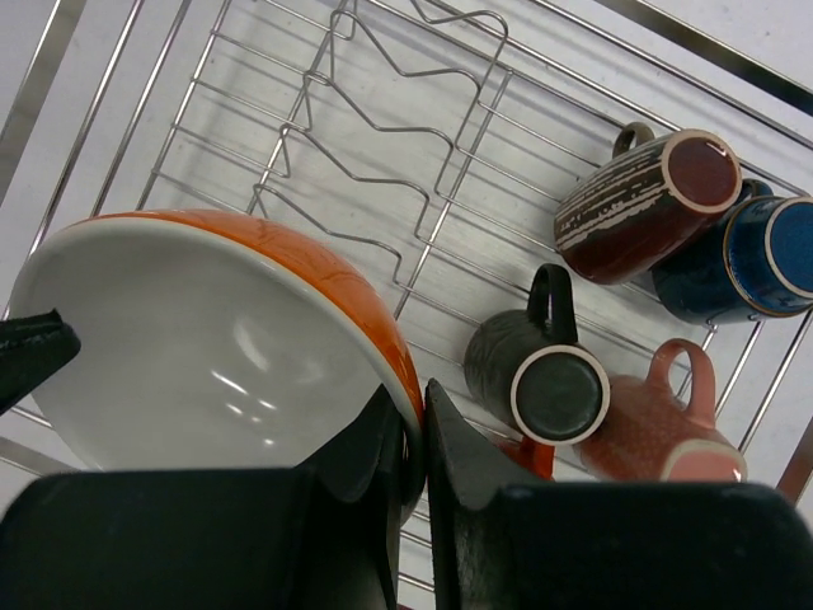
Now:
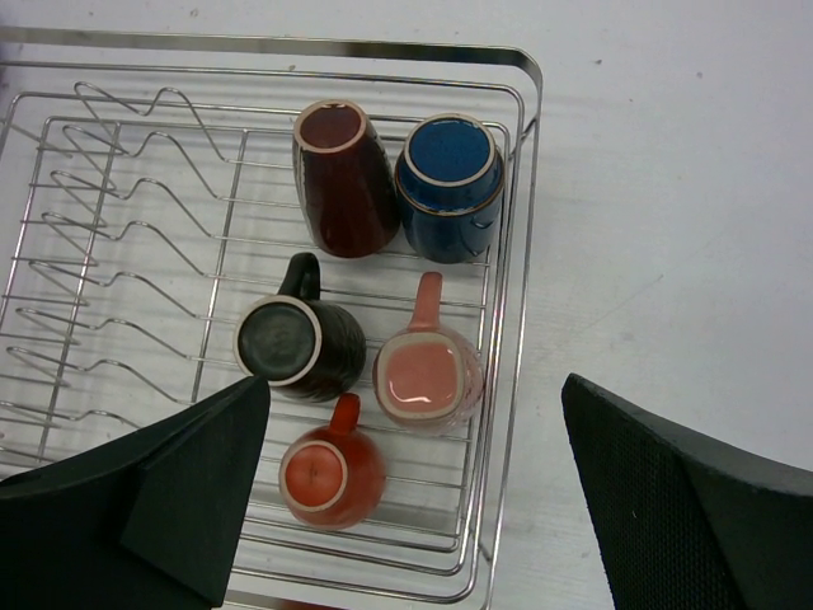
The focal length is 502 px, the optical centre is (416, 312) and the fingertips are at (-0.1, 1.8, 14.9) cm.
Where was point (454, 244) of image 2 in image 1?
[703, 311]
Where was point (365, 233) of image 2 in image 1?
[624, 266]
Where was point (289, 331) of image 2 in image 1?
[573, 389]
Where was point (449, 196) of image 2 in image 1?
[770, 289]
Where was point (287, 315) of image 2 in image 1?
[577, 373]
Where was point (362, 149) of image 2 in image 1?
[722, 212]
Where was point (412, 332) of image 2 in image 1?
[706, 435]
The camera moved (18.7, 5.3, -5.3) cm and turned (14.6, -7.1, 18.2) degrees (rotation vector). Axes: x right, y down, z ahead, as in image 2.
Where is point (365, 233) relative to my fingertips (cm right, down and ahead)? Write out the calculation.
Match in image 1: (624, 266)
Lens distortion: small
Corrected for the turn = (624, 266) rotated by (-14.6, 7.1, -18.2) degrees = (692, 317)
Shift in x = 692 - 365 = 327 px
Pixels from centre = 692 - 416 = 276 px
Depth = (focal length × move right - pixels from centre × move ahead) / shift = (502 × 18.7 - 276 × (-5.3)) / 327 = (9387.4 - (-1462.8)) / 327 = 10850.2 / 327 = 33.2 cm
Right of the camera = (x - centre x) × depth / focal length = (365 - 416) × 33.2 / 502 = -3.4 cm
Down from the camera = (y - centre y) × depth / focal length = (233 - 312) × 33.2 / 502 = -5.2 cm
Offset = (right, down, depth) - fingertips = (-3.4, -5.2, 33.2) - (-0.1, 1.8, 14.9) = (-3.3, -7.0, 18.3) cm
Between the fingers? no
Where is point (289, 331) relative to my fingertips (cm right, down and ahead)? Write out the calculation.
Match in image 1: (573, 389)
Lens distortion: small
Corrected for the turn = (573, 389) rotated by (-14.6, 7.1, -18.2) degrees = (697, 462)
Shift in x = 697 - 289 = 408 px
Pixels from centre = 697 - 416 = 281 px
Depth = (focal length × move right - pixels from centre × move ahead) / shift = (502 × 18.7 - 281 × (-5.3)) / 408 = (9387.4 - (-1489.3)) / 408 = 10876.7 / 408 = 26.7 cm
Right of the camera = (x - centre x) × depth / focal length = (289 - 416) × 26.7 / 502 = -6.8 cm
Down from the camera = (y - centre y) × depth / focal length = (331 - 312) × 26.7 / 502 = 1.0 cm
Offset = (right, down, depth) - fingertips = (-6.8, 1.0, 26.7) - (-0.1, 1.8, 14.9) = (-6.7, -0.8, 11.8) cm
Between the fingers? no
